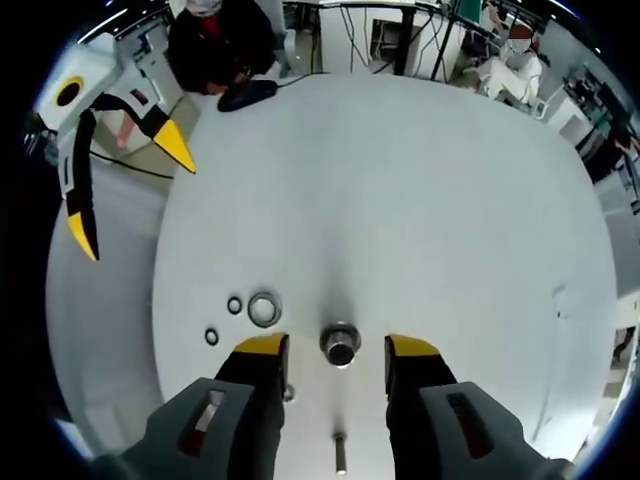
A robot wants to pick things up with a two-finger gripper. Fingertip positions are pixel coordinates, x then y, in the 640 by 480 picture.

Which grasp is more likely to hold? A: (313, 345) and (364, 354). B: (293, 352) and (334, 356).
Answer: A

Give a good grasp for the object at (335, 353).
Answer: [[314, 343], [365, 346]]

